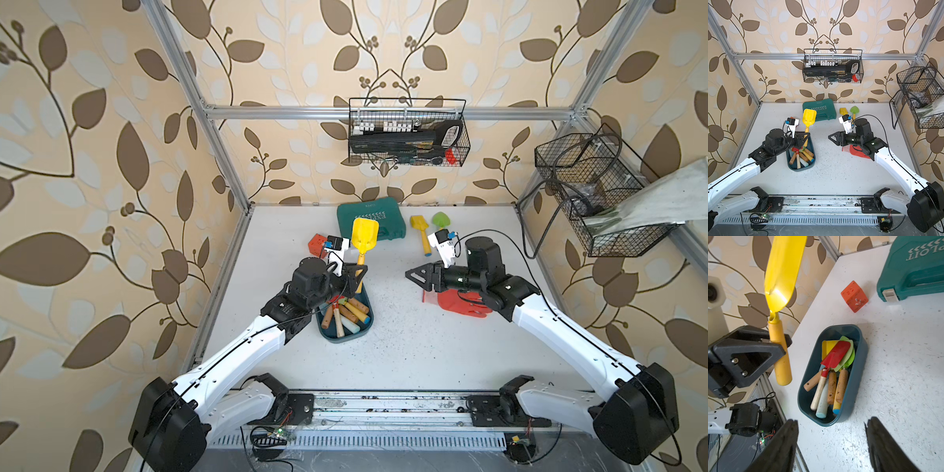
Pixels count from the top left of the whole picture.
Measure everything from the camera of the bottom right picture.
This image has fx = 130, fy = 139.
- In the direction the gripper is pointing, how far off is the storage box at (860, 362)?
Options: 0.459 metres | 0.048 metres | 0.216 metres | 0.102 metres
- 0.216 metres
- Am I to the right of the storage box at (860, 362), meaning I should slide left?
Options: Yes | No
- No
